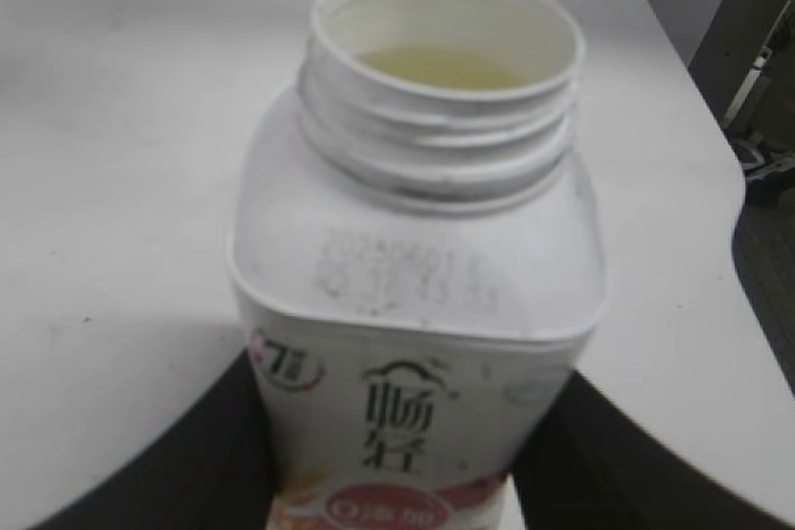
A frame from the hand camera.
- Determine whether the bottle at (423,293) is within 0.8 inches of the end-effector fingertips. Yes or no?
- No.
